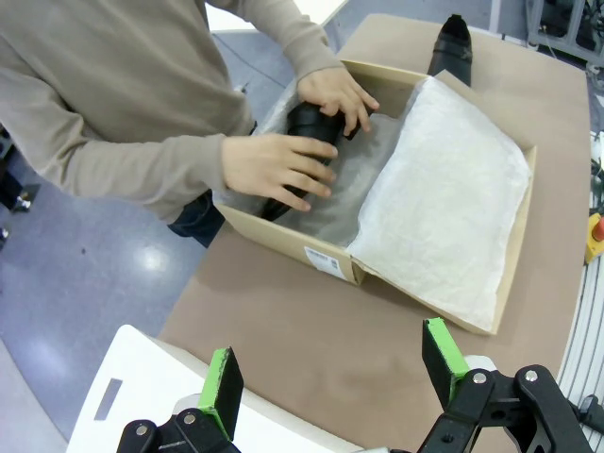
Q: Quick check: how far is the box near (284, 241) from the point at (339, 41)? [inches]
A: 38.0 inches.
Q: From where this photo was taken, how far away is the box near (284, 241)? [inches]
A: 18.2 inches.
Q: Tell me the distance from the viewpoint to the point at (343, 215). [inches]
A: 21.6 inches.
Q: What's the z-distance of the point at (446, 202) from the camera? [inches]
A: 17.3 inches.
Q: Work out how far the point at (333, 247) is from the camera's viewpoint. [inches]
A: 15.5 inches.
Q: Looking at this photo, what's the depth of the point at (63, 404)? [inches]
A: 60.7 inches.
